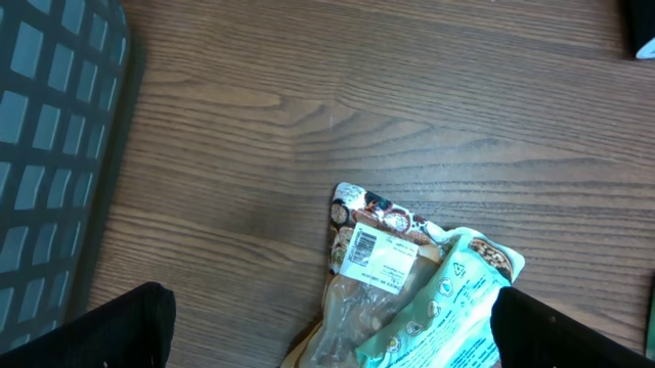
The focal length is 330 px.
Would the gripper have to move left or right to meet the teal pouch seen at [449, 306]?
right
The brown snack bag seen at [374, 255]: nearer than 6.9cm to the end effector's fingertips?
no
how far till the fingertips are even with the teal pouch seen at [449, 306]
approximately 9.6cm
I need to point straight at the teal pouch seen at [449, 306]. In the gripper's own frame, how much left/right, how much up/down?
right: 8.3cm / down: 10.1cm
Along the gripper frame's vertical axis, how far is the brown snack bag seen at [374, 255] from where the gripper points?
down: 8.0cm
